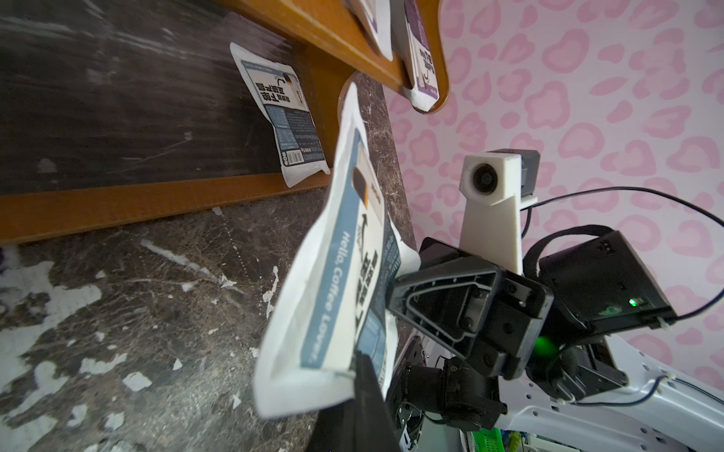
<question>Which object, point column 521, row 133 or point column 643, row 440, has more distance to the camera?</question>
<answer>Point column 521, row 133.</answer>
<question>Which object, point column 597, row 379 or point column 585, row 278, has more distance to the camera?</question>
<answer>Point column 597, row 379.</answer>
<question>Which object, point column 595, row 354 or point column 513, row 298, has more distance to the camera?</question>
<answer>Point column 595, row 354.</answer>
<question>Point column 521, row 133 from point column 513, row 298, distance? A rough figure will do.</question>
<answer>About 54 cm.</answer>
<question>What depth does the camera see point column 76, row 293 at? A rough figure will do.</question>
<answer>About 14 cm.</answer>
<question>Next, the distance between point column 597, row 379 and point column 643, row 440. A rough figure will do.</question>
<answer>About 18 cm.</answer>
<question>Point column 76, row 293 and point column 585, row 278: distance? A rough figure will do.</question>
<answer>About 34 cm.</answer>
